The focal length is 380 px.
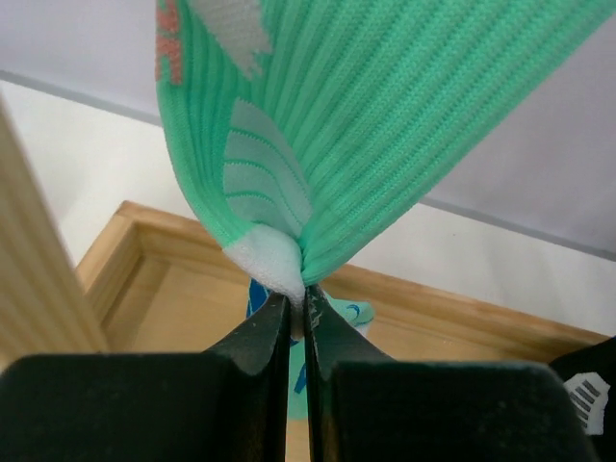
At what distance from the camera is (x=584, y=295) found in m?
0.41

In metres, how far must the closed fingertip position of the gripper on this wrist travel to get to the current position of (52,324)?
0.12

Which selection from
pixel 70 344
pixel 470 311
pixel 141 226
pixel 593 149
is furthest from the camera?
pixel 593 149

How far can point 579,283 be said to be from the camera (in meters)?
0.42

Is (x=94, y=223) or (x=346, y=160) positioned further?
(x=94, y=223)

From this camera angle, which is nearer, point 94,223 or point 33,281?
point 33,281

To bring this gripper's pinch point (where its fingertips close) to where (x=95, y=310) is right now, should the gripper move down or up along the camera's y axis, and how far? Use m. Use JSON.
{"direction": "down", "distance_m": 0.030}

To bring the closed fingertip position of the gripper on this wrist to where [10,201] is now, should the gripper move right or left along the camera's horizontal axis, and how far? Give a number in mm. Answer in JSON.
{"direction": "left", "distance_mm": 91}

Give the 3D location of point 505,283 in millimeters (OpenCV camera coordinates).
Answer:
(210, 52, 398)

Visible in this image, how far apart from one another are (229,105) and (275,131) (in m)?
0.02

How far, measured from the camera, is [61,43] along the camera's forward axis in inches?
15.64

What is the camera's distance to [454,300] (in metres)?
0.30

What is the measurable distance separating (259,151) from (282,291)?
46mm

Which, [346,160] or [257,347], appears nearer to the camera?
[257,347]

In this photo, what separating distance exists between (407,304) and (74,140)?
1.176 feet

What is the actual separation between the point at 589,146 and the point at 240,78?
42.4 centimetres

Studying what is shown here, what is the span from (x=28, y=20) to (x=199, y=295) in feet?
1.14

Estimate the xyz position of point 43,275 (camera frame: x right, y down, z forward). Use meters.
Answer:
(-0.105, 0.017, 0.149)

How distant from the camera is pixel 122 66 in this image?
407 millimetres

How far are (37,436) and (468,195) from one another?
0.49 meters

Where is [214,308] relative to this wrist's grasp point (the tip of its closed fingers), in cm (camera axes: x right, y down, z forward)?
(-7.0, 3.8, 14.7)

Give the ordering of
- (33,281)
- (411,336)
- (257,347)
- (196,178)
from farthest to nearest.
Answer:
(411,336) → (33,281) → (196,178) → (257,347)

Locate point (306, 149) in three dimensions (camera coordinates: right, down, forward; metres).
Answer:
(0.000, -0.027, 0.121)

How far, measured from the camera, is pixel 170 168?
1.258ft

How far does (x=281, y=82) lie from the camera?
10.9 centimetres

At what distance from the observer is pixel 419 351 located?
12.39 inches

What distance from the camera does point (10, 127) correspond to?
0.358 ft
